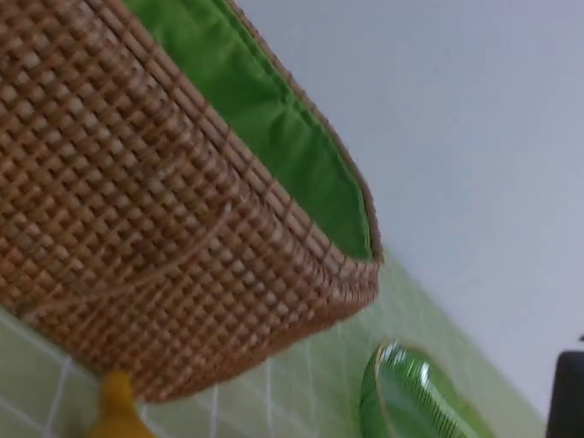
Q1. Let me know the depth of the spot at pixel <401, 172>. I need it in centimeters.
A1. ~88 cm

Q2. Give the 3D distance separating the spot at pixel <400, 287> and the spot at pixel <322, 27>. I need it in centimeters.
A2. ~29 cm

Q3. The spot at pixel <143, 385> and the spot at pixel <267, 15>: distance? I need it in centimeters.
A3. ~50 cm

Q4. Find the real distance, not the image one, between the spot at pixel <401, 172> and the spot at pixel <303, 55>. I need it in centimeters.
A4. ~18 cm

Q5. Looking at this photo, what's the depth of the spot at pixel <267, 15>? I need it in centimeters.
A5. ~78 cm

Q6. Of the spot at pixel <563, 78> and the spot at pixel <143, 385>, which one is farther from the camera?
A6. the spot at pixel <563, 78>

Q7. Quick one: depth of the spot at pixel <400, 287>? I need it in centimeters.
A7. ~85 cm

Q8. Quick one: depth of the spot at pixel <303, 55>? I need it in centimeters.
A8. ~80 cm

